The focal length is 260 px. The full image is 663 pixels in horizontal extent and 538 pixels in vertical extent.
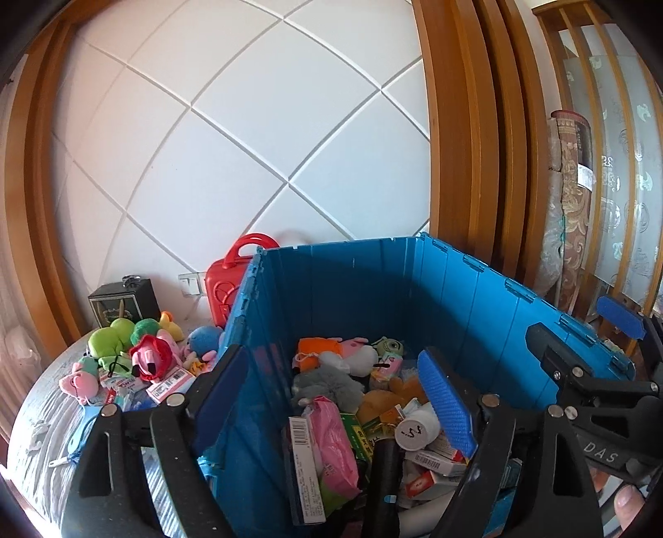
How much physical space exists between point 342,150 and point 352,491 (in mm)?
765

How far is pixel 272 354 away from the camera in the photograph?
0.359m

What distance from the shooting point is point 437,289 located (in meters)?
0.512

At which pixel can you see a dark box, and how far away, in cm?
[124, 302], 65.0 cm

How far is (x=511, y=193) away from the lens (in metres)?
0.624

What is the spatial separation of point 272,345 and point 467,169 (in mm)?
696

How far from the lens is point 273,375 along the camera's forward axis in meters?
0.331

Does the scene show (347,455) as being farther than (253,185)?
No

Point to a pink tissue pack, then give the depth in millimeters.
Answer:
(336, 443), 236 millimeters

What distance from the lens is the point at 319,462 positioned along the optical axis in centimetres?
21.5

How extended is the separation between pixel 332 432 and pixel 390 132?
76.7cm

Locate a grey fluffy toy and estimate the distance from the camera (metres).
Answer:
[327,381], 0.383 metres

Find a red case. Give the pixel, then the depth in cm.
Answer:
(224, 290), 62.6 cm

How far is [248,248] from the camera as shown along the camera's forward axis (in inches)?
28.36

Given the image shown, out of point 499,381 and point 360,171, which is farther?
point 360,171

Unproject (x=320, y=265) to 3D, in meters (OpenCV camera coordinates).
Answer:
(-0.022, -0.034, 0.572)

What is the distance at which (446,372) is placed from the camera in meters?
0.093

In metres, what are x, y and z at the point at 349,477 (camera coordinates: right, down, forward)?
(0.018, 0.188, 0.189)

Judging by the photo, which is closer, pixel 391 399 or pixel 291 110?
pixel 391 399

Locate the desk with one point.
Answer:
(37, 435)

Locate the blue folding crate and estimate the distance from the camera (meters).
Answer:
(456, 298), 0.447 meters

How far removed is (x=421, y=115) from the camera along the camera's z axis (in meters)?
0.647

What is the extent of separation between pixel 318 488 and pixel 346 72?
3.014ft
